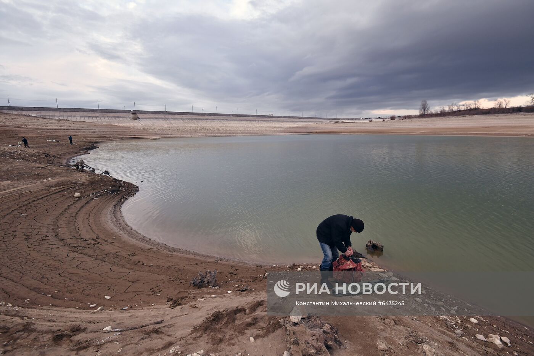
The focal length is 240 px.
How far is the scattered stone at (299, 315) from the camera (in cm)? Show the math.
Edge pixels: (290, 320), (304, 308)
Real span ≈ 30.9 cm
Span in the image = √((304 - 290)² + (320 - 308)²) = 18 px
Depth = focal length × real span / span in the image = 240 × 30.9 / 18 = 412.0 cm
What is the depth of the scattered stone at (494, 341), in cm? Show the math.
Edge pixels: (487, 337), (503, 347)
Real span ≈ 32.4 cm
Span in the image = √((503 - 487)² + (347 - 337)²) = 19 px
Depth = focal length × real span / span in the image = 240 × 32.4 / 19 = 409.3 cm
